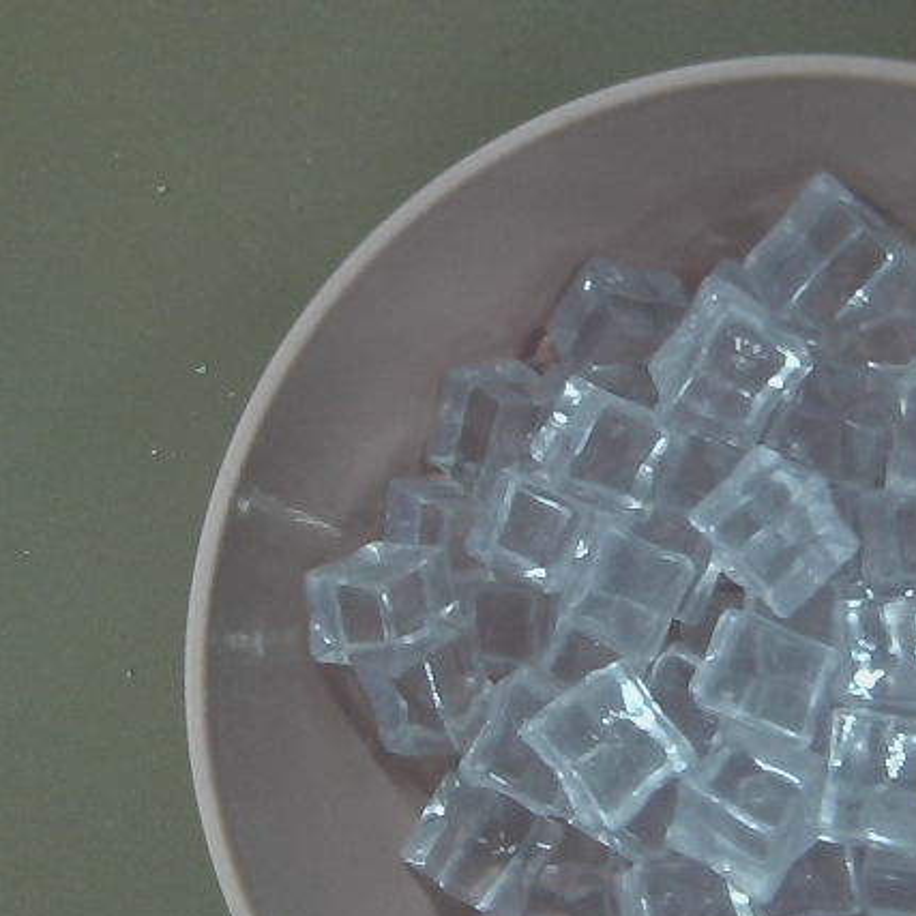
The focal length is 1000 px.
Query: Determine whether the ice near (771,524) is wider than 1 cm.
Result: Yes.
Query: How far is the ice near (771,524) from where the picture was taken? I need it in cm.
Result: 19.6 cm.
